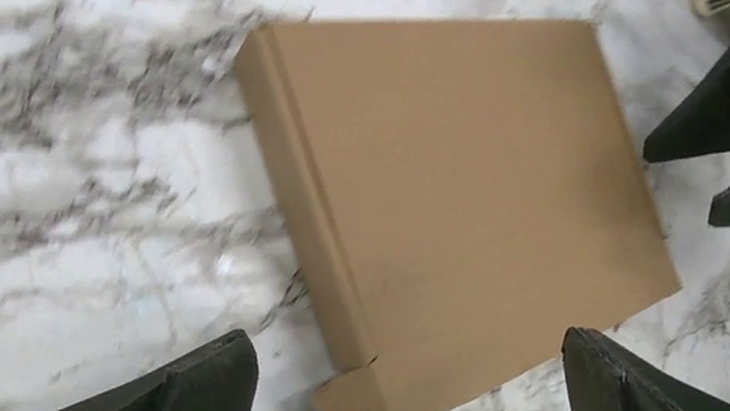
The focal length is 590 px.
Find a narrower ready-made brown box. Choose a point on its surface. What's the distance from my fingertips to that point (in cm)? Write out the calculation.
Where the fingertips would meet: at (409, 343), depth ≈ 14.9 cm
Narrower ready-made brown box: at (457, 179), depth ≈ 25.2 cm
Forward = object depth - fingertip depth = 25.2 - 14.9 = 10.3 cm
Right of the fingertips ≈ 1.5 cm
Down from the fingertips ≈ -5.7 cm
Straight-line distance = √(forward² + right² + down²) = √(10.3² + 1.5² + (-5.7)²) = 11.9 cm
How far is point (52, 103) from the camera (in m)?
0.20
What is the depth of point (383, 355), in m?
0.22
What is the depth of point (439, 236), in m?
0.24
